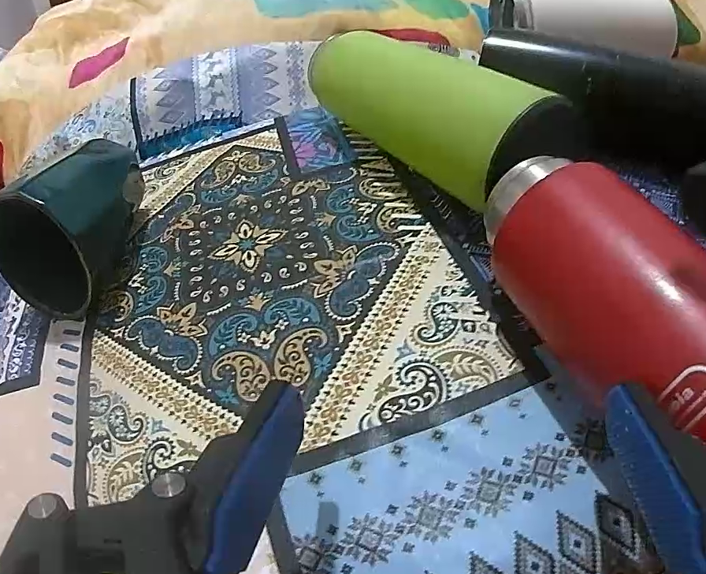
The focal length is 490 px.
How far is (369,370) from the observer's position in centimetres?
17.5

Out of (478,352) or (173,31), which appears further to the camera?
(173,31)

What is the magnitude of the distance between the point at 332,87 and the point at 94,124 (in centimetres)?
33.7

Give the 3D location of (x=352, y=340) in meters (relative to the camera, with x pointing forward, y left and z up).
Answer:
(0.185, 0.000, -0.020)

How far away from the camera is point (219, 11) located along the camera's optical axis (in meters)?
0.50

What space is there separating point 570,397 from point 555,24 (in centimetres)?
24.8

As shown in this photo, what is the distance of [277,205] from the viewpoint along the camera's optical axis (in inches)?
10.06

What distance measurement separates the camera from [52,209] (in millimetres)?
180

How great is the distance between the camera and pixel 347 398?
168 mm

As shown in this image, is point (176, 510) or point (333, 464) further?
point (333, 464)

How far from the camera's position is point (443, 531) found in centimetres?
12.9

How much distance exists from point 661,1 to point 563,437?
33.2 cm

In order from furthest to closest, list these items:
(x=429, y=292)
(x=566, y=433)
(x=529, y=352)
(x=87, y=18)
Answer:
(x=87, y=18)
(x=429, y=292)
(x=529, y=352)
(x=566, y=433)

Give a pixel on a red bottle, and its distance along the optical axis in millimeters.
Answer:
[645,304], 108 millimeters

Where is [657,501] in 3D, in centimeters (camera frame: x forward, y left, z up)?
(7.2, -5.5, -4.2)

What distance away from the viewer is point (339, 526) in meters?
0.14

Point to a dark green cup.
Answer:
[61, 229]

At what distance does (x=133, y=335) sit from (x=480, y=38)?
55.6 cm

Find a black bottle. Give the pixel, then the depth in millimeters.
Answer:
[645, 98], 204 millimeters

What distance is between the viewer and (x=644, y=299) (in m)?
0.11

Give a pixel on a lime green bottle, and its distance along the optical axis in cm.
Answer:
(432, 113), 20.1 cm
